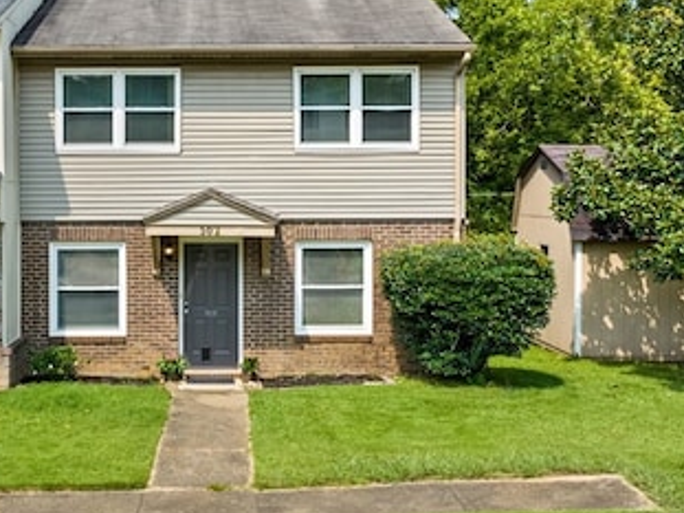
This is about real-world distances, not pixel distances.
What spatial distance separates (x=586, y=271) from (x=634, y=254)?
2.94 ft

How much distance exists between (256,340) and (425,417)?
11.4 ft

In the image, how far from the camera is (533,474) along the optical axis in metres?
8.71

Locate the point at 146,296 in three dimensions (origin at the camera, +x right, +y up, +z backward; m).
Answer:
(-3.23, -0.66, -12.74)

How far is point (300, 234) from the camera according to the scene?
13157mm

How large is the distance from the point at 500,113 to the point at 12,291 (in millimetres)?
14777

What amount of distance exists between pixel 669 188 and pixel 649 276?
103 inches

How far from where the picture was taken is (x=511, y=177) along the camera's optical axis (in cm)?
2347

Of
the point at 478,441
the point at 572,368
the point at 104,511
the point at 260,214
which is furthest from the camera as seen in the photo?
the point at 572,368

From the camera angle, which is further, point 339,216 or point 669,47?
point 669,47

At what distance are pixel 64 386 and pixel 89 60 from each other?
17.2 ft

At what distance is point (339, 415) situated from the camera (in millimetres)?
10732

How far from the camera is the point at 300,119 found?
1313 centimetres

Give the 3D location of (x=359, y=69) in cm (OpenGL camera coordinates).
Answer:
(26, 310, -1321)

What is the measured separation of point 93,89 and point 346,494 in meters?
7.95

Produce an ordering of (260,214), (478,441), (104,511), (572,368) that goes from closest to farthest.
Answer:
(104,511) < (478,441) < (260,214) < (572,368)

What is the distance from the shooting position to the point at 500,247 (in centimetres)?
1253

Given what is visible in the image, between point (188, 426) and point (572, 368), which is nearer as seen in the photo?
point (188, 426)

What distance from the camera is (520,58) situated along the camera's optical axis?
70.9 feet

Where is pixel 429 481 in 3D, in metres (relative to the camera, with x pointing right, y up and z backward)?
(0.85, -2.27, -8.42)

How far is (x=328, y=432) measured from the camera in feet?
32.5

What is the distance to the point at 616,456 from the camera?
9446 millimetres
